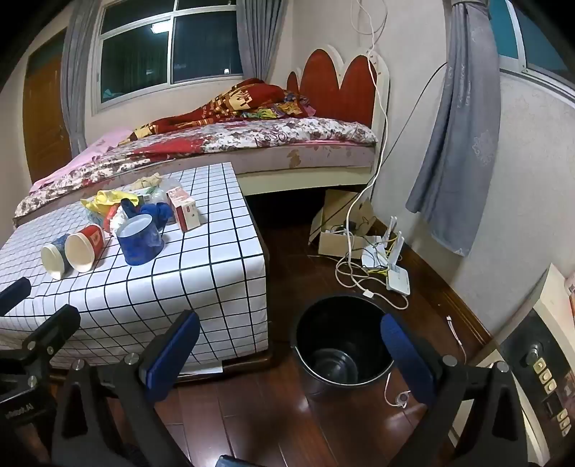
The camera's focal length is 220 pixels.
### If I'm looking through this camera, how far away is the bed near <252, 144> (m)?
Roughly 0.752 m.

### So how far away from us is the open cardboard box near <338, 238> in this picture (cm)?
93.4 cm.

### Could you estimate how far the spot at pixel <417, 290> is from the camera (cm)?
Roughly 82.5 cm.

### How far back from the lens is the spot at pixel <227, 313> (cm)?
Looks like 34.8 cm.

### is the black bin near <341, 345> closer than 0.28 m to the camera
nope

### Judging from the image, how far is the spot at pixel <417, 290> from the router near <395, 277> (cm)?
I get 13.1 cm.

